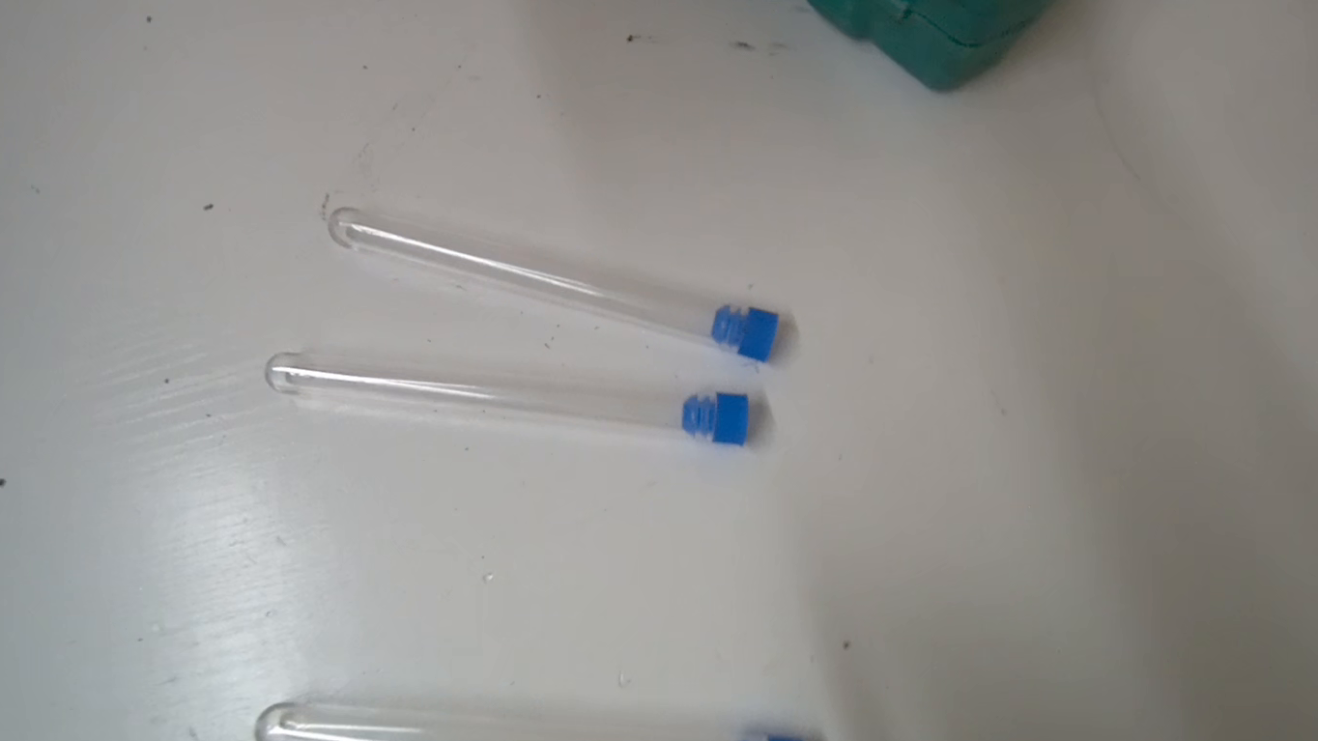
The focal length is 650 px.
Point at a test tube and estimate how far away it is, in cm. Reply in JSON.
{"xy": [738, 327], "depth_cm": 22.9}
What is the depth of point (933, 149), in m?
0.253
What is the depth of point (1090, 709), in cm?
20.7
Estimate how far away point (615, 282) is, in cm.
23.6
